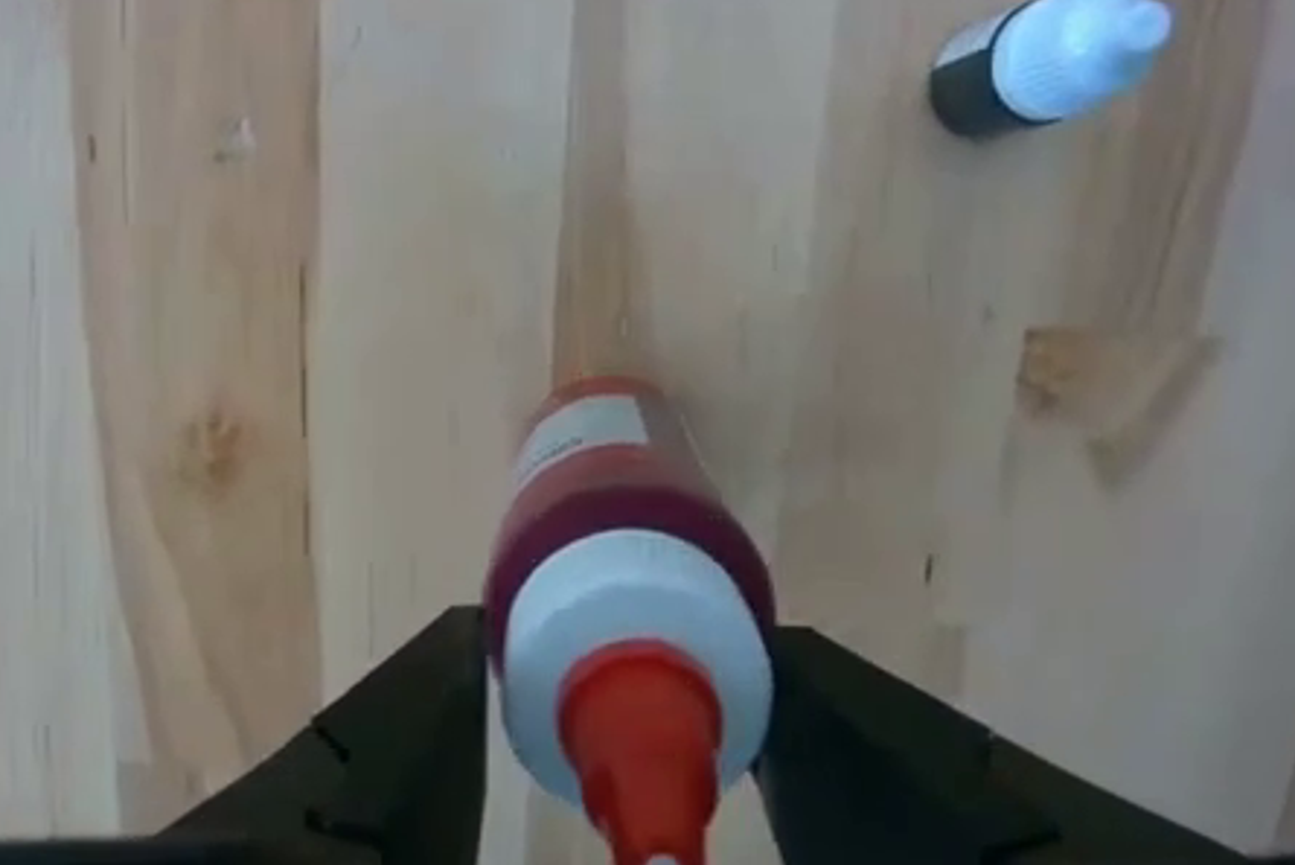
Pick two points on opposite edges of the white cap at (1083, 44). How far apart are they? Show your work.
True size ≈ 2.5 cm
Endpoints: (996, 88), (1163, 5)
Size in the image = √((1163 − 996)² + (88 − 5)²) = 186 px
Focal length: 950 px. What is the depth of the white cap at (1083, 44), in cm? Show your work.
Distance from the camera = focal length × true size / size in the image = 950 × 2.5 / 186 = 12.8 cm
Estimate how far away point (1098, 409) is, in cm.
18.5
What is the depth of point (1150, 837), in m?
0.06
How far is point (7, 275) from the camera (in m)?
0.17
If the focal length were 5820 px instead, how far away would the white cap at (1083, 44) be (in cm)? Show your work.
Distance from the camera = focal length × true size / size in the image = 5820 × 2.5 / 186 = 78.2 cm
